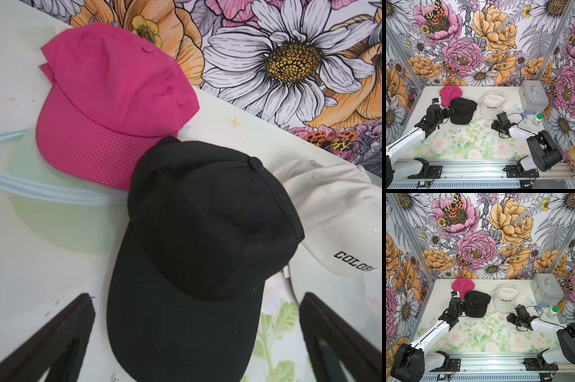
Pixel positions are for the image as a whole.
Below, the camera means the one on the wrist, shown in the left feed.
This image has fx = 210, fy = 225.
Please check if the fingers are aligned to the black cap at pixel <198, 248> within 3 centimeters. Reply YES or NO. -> NO
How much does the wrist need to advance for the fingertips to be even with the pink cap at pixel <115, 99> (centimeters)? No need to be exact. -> I'd say 22 centimeters.
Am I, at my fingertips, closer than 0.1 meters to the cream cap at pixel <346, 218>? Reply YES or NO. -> NO
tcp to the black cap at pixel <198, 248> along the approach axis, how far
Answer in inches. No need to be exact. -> 3 inches from the fingertips.
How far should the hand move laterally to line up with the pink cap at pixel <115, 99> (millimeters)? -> Close to 103 millimeters to the left.
